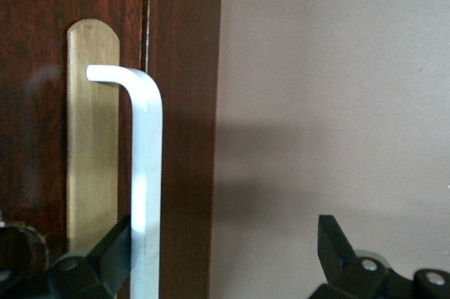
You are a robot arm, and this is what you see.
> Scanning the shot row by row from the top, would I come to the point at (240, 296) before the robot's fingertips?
No
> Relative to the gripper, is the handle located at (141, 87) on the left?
Yes
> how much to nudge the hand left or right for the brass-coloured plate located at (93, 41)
Left 2.4 in
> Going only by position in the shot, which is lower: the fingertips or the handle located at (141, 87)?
The fingertips
